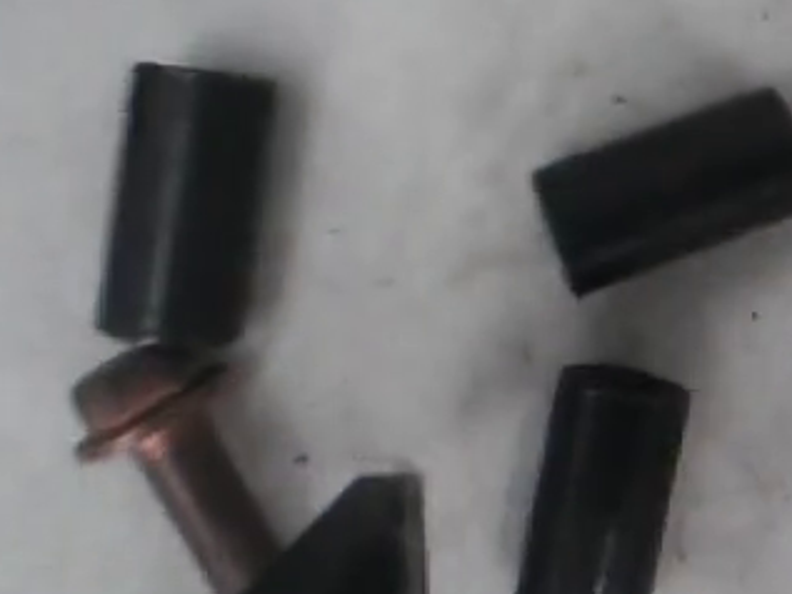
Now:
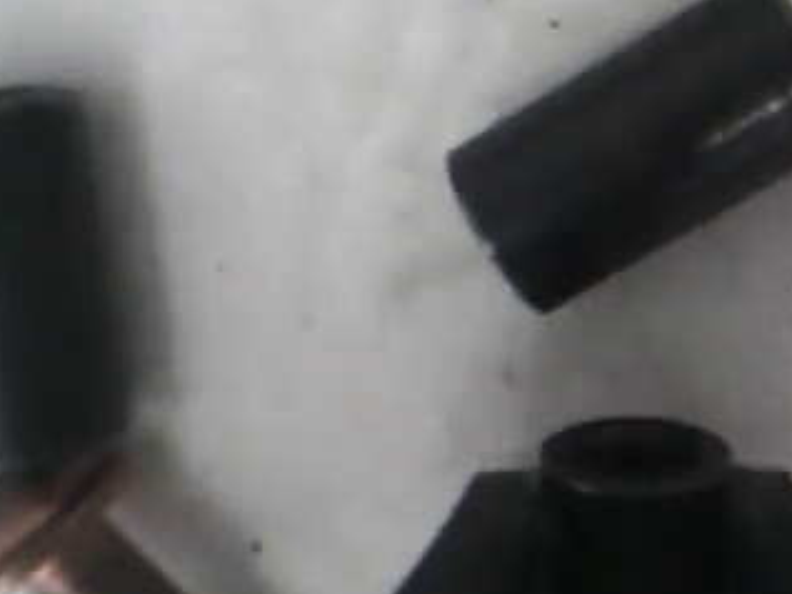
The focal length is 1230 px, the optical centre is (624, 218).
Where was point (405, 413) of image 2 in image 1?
[449, 367]
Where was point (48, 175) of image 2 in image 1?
[256, 135]
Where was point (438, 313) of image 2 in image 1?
[490, 295]
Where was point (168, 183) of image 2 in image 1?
[314, 163]
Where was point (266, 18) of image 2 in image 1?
[415, 58]
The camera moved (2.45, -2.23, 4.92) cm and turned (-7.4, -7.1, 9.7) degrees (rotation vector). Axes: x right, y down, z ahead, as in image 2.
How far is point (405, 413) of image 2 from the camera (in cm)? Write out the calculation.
In image 1: (449, 367)
Lens distortion: small
Corrected for the turn = (449, 367) rotated by (7.4, 7.1, -9.7) degrees = (617, 221)
Disparity in x = 617 − 405 = 212 px
Pixels from centre = 617 − 624 = -7 px
Depth = (focal length × move right − pixels from centre × move ahead) ÷ disparity = (1230 × 2.45 − (-7) × 4.92) ÷ 212 = (3013.5 − (-34.44)) ÷ 212 = 3047.94 ÷ 212 = 14.4 cm
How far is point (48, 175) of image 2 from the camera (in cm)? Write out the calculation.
In image 1: (256, 135)
Lens distortion: small
Corrected for the turn = (256, 135) rotated by (7.4, 7.1, -9.7) degrees = (391, 29)
Disparity in x = 391 − 48 = 343 px
Pixels from centre = 391 − 624 = -233 px
Depth = (focal length × move right − pixels from centre × move ahead) ÷ disparity = (1230 × 2.45 − (-233) × 4.92) ÷ 343 = (3013.5 − (-1146.36)) ÷ 343 = 4159.86 ÷ 343 = 12.1 cm
